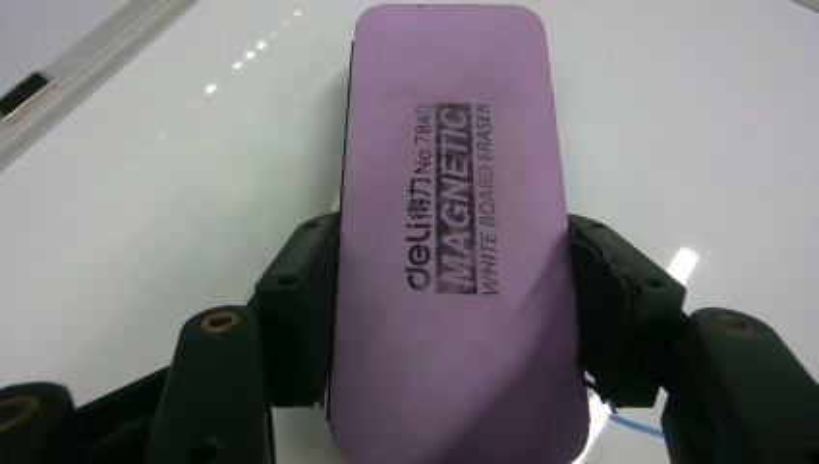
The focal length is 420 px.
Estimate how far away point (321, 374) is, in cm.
7.5
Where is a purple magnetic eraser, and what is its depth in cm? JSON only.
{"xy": [456, 389], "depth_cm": 7.7}
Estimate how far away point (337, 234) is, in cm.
8.6
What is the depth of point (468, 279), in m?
0.082
